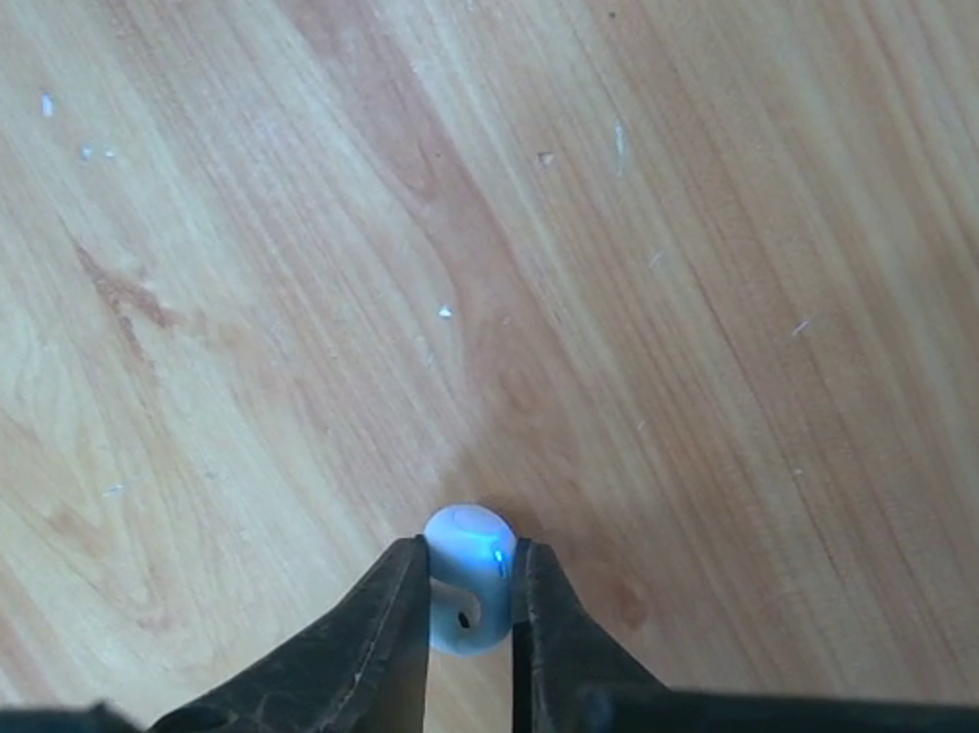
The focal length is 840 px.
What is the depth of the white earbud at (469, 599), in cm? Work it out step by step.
True size ≈ 2.7 cm
Opposite edges: (469, 505), (469, 654)
Apparent size = 654 - 505 = 149 px
Distance = focal length × true size / apparent size = 840 × 2.7 / 149 = 15.2 cm
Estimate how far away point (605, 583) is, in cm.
15.7
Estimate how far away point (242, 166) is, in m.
0.15
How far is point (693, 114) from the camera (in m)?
0.13
